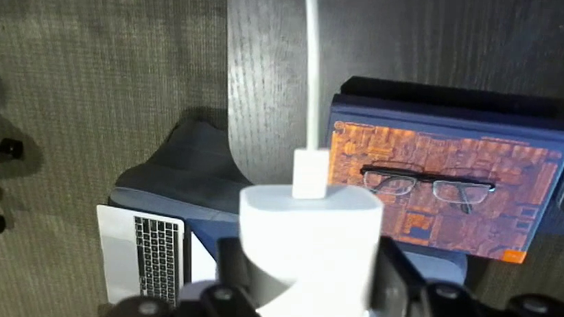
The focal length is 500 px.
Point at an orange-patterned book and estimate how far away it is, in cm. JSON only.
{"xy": [459, 167], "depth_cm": 53.1}
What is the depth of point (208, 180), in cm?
116.8
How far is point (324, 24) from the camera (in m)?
0.548
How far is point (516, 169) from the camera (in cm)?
51.5
